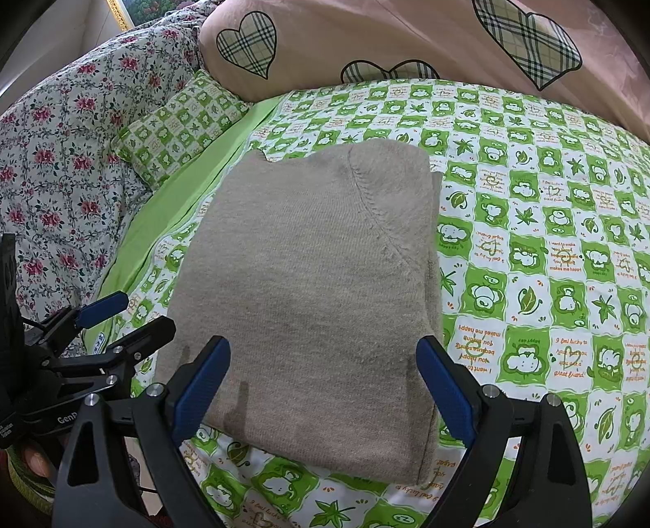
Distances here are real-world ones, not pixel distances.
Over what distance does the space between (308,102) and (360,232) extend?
42.7 cm

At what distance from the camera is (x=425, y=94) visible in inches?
12.80

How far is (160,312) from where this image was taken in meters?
0.27

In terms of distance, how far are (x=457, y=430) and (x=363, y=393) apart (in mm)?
72

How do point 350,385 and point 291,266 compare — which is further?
point 291,266

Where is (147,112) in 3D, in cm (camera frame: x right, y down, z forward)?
(-47.1, -40.9, 46.3)

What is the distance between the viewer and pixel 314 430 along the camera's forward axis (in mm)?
124

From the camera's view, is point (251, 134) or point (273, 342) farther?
point (251, 134)

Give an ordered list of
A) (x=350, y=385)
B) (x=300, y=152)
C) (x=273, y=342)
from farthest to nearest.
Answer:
(x=300, y=152) → (x=273, y=342) → (x=350, y=385)

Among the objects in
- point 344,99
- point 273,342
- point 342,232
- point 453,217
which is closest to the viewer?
point 273,342

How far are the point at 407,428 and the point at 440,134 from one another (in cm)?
32.1

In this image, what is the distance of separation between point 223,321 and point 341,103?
1.421ft

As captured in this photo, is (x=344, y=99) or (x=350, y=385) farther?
(x=344, y=99)

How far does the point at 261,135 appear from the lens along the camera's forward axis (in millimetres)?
433

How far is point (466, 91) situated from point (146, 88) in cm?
71.1

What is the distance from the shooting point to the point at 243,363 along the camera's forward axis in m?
0.15

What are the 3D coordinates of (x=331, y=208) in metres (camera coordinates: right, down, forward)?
(0.005, -0.043, 0.194)

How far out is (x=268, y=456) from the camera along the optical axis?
14.0 cm

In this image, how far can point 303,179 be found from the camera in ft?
0.79

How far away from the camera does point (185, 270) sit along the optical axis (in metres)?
0.20

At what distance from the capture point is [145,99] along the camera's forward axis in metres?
0.43

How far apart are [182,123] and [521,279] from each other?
2.363 ft

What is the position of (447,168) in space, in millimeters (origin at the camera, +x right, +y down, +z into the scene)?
(140, -110, 252)
